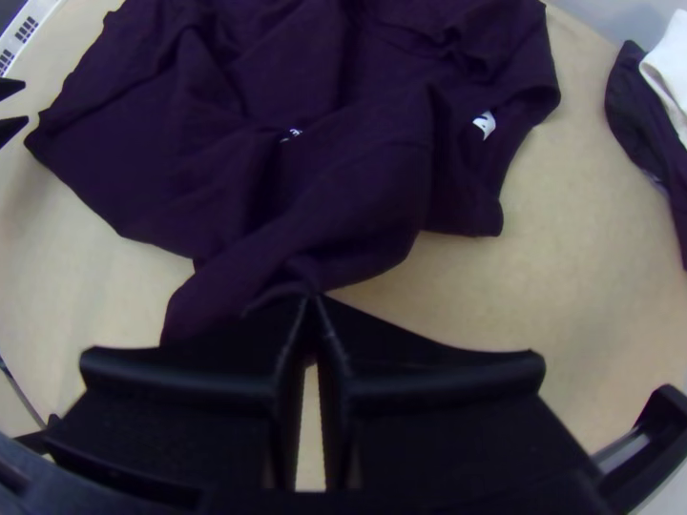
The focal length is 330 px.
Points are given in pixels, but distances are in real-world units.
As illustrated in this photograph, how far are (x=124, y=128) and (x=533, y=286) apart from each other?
399 mm

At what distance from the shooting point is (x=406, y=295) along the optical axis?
0.231 meters

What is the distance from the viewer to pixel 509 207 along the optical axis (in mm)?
233

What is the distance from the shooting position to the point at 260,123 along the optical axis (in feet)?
0.747

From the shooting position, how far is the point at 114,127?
0.258 m

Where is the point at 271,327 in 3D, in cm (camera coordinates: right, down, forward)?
(-1.5, 1.5, 6.8)

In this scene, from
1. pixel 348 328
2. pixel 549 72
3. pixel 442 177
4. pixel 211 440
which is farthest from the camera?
pixel 549 72

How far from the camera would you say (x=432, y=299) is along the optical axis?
22.9 cm

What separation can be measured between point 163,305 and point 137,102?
0.208 metres

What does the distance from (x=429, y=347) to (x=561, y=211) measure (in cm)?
24.7

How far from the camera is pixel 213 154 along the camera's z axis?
0.669ft

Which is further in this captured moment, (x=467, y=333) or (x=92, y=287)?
(x=92, y=287)

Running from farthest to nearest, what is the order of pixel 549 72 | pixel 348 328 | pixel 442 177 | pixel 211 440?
pixel 549 72, pixel 442 177, pixel 348 328, pixel 211 440

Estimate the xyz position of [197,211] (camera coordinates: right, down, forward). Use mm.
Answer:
(-100, -31, 210)

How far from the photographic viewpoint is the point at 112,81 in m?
0.265

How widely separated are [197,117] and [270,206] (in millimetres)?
99

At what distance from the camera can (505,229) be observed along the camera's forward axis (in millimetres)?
232

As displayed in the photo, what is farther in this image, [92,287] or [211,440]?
[92,287]

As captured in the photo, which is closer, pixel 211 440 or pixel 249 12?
pixel 211 440

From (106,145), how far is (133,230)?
0.113 metres

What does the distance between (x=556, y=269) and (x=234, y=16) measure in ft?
1.234

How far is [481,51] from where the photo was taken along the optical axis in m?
0.216

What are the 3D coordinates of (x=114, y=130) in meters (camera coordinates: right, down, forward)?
(-0.235, -0.126, 0.258)
